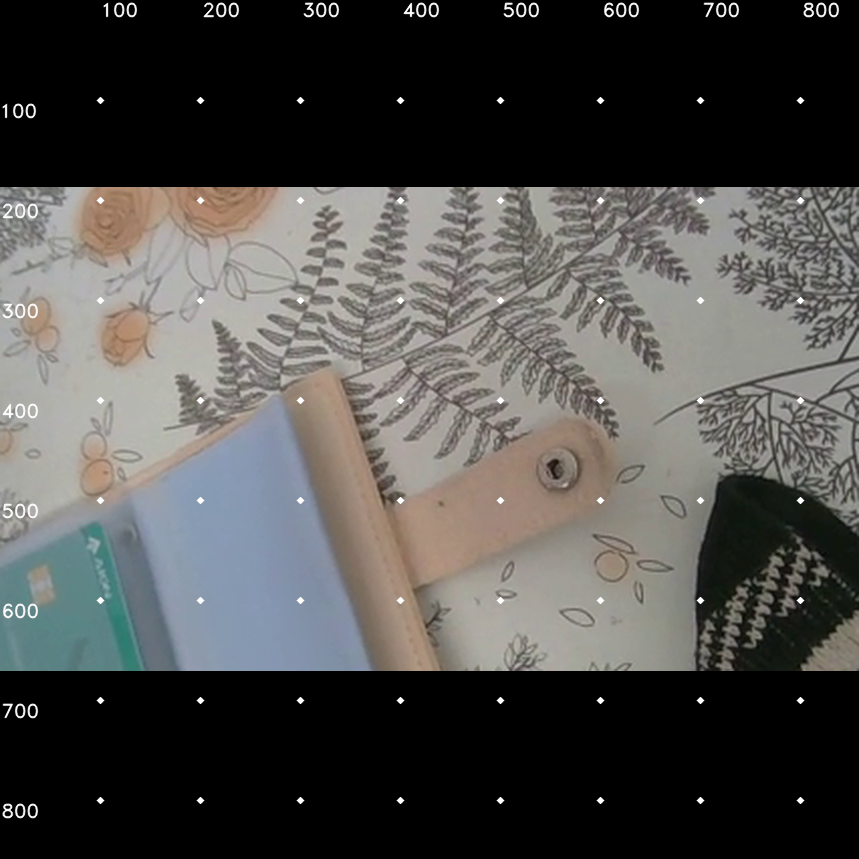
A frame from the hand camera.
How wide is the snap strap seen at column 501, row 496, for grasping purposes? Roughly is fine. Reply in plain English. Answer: Side to side, the width of the snap strap seen at column 501, row 496 is about 22 millimetres.
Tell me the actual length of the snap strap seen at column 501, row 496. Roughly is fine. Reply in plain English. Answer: The real-world length of the snap strap seen at column 501, row 496 comes to approximately 57 millimetres.
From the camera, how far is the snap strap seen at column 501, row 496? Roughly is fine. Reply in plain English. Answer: The snap strap seen at column 501, row 496 has a depth from the camera of 192 millimetres.
